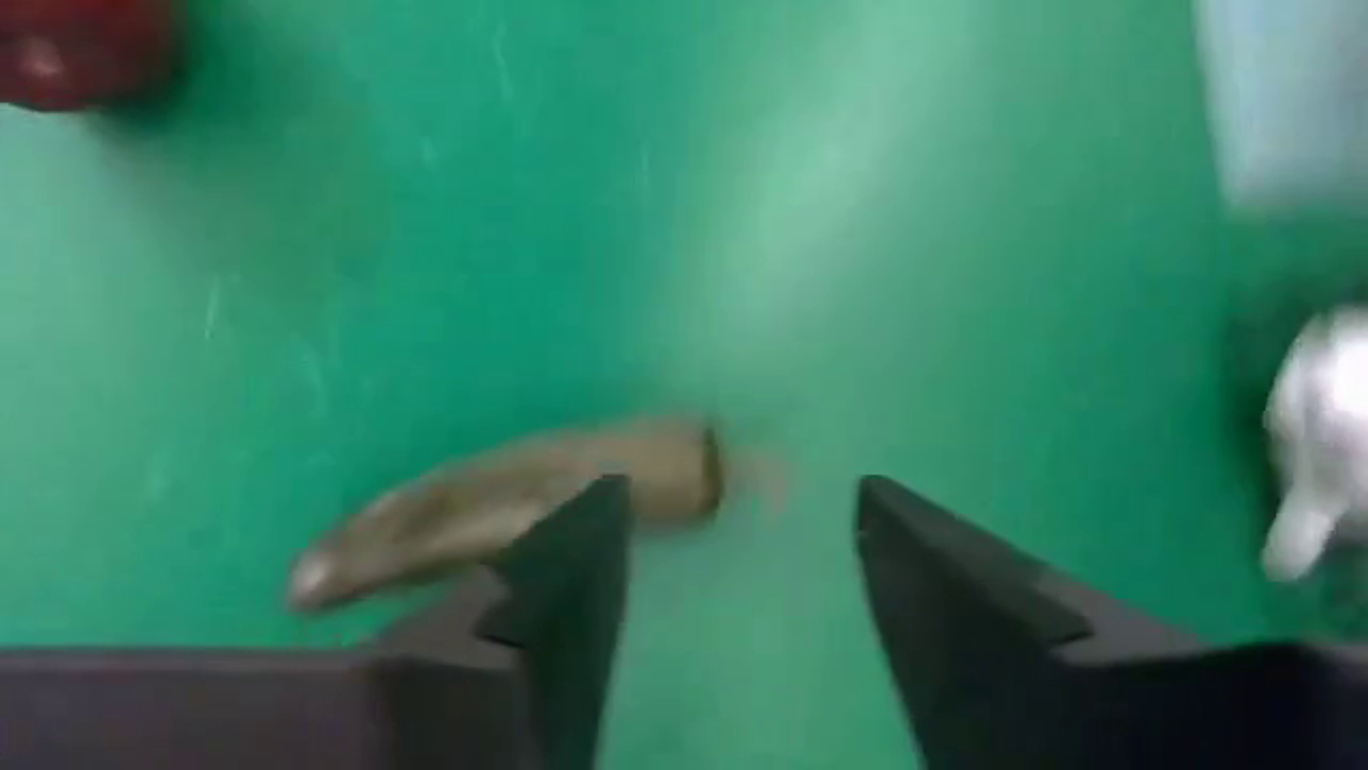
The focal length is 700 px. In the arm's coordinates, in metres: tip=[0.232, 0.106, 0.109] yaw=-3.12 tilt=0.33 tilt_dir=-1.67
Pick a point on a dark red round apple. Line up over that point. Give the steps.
Dark red round apple: at (88, 50)
Spot straight below the gripper: (710, 450)
Error right in the picture ≈ -0.170 m
Error up in the picture ≈ 0.111 m
Picture right, in the arm's axes = (cos(yaw), sin(yaw)) = (cos(-3.12), sin(-3.12)) = (-1.000, -0.022)
Picture up, in the arm's axes = (-sin(yaw), cos(yaw)) = (0.022, -1.000)
Move = error right × picture right + error up × picture up = -0.170 × (-1.000, -0.022) + 0.111 × (0.022, -1.000) = (0.172, -0.107) m
New position = tip + move = (0.232, 0.106) + (0.172, -0.107) = (0.404, -0.001) m
Distance to move = √(0.172² + (-0.107)²) = 0.203 m
Lined up before the move (within 0.02 m)? 0.203 ≥ 0.02, so no
